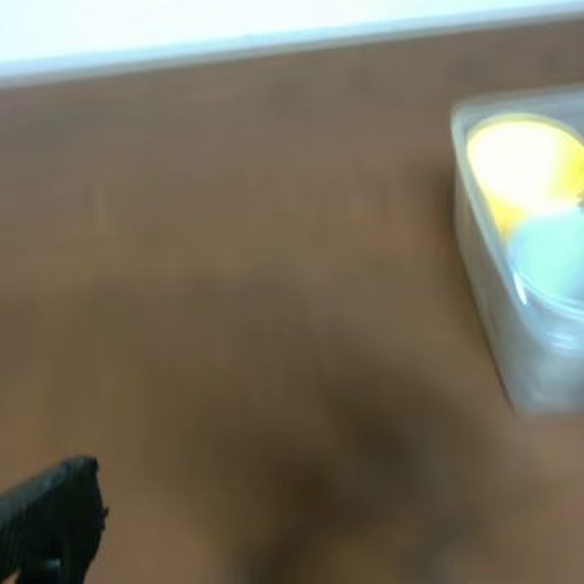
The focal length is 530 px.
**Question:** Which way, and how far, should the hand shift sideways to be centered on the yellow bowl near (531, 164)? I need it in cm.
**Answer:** Just about 12.0 centimeters right.

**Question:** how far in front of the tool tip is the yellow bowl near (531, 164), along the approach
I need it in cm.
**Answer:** Around 28.1 centimeters to go.

